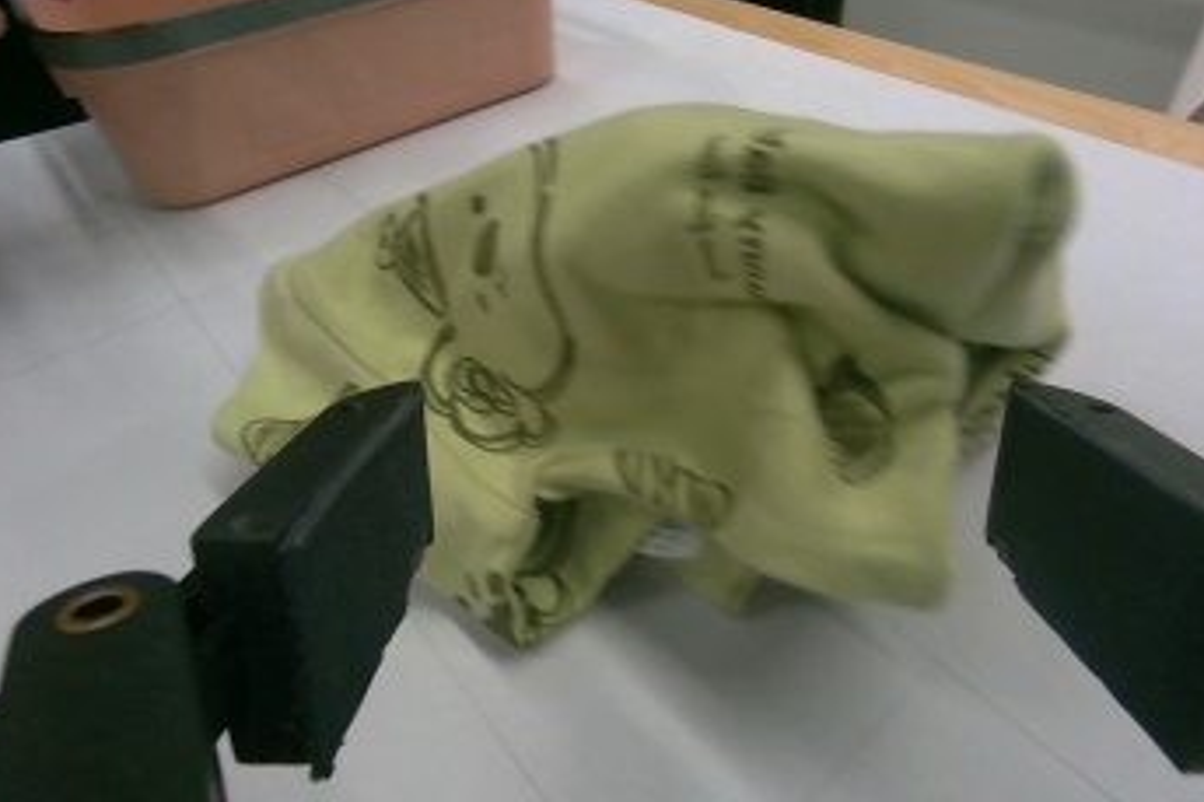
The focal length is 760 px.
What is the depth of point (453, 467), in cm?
19.5
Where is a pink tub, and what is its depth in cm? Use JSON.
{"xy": [299, 68], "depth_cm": 37.0}
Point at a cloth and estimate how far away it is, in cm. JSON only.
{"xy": [687, 344], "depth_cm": 16.0}
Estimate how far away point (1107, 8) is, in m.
1.455
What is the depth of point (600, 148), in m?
0.161
